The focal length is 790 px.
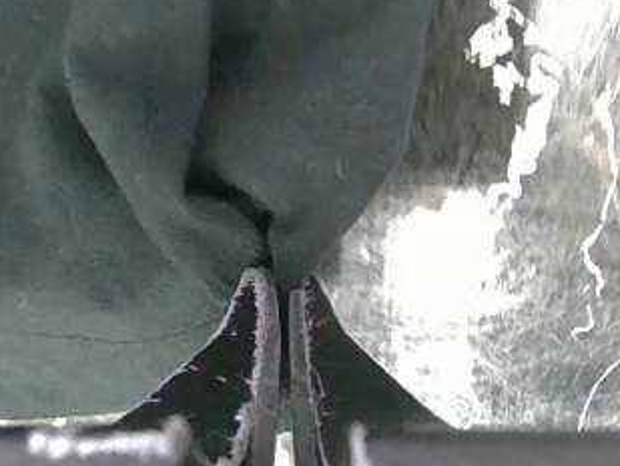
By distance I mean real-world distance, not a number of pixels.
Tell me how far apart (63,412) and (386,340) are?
0.288 ft

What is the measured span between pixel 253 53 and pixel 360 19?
2.4 centimetres

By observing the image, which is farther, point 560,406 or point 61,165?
point 560,406

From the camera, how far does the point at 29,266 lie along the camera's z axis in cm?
18.2

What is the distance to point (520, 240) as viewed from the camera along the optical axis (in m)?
0.181

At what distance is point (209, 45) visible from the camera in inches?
6.35

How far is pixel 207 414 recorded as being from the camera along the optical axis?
0.085 m

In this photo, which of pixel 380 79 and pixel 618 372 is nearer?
pixel 380 79

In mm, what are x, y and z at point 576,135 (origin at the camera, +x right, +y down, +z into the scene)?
(57, -21, 169)

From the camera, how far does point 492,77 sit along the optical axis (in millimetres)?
166

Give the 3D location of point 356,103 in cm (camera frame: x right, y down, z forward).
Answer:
(0.9, -2.7, 16.1)

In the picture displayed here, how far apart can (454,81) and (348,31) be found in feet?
0.089

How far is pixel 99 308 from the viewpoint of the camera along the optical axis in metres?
0.183

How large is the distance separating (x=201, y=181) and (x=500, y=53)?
6.9 centimetres

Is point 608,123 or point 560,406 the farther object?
point 560,406

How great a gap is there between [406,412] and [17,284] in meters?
0.126

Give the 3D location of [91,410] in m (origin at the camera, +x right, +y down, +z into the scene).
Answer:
(-0.057, 0.046, 0.207)

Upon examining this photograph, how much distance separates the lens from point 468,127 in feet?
0.562

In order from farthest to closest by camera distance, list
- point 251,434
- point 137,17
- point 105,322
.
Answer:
point 105,322 → point 137,17 → point 251,434

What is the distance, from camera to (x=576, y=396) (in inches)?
7.70

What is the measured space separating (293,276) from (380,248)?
2.8cm

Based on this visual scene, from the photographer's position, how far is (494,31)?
0.532 ft

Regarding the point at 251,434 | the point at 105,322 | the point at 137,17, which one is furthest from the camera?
the point at 105,322
